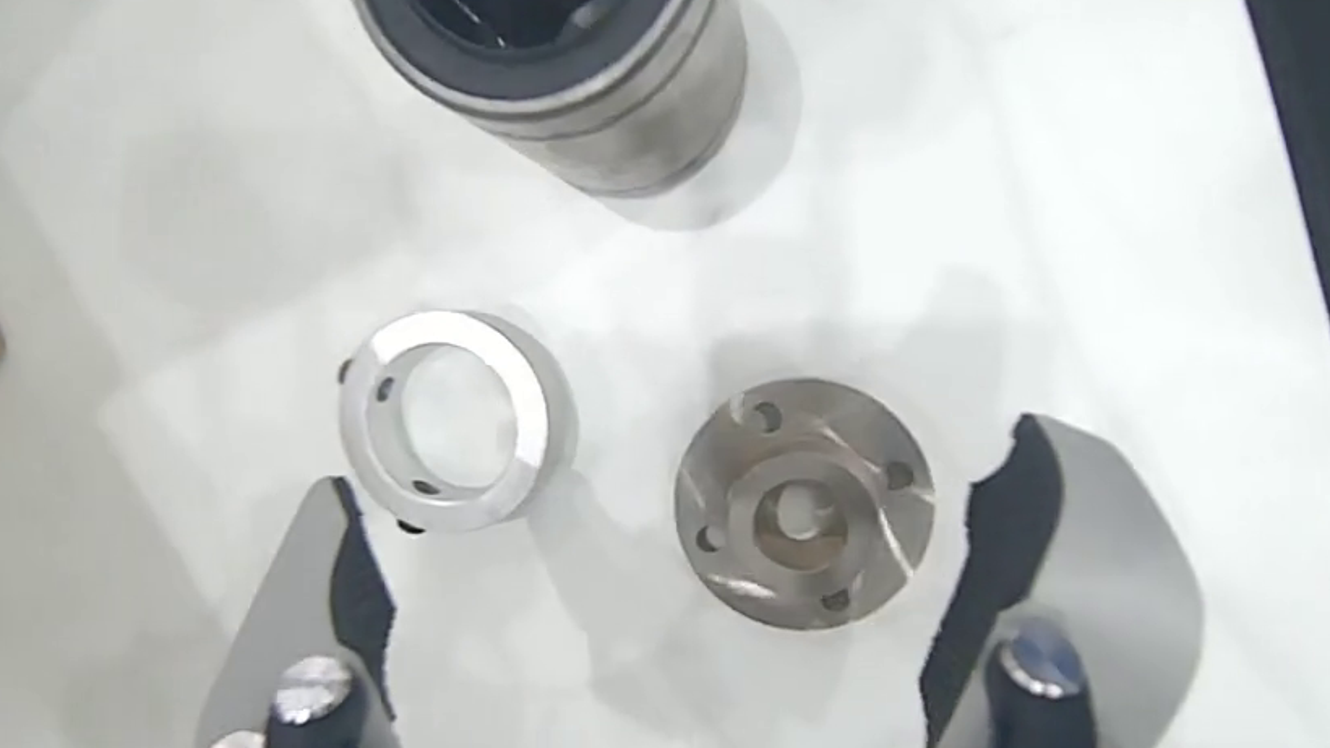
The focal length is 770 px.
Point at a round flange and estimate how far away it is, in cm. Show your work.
Pixel: (802, 485)
Edge pixels: (675, 503), (933, 503)
Span in the image = 933 - 675 = 258 px
Real span ≈ 5.8 cm
Distance from the camera = focal length × real span / span in the image = 770 × 5.8 / 258 = 17.3 cm
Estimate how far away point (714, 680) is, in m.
0.19
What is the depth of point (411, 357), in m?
0.18
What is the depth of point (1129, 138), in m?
0.15
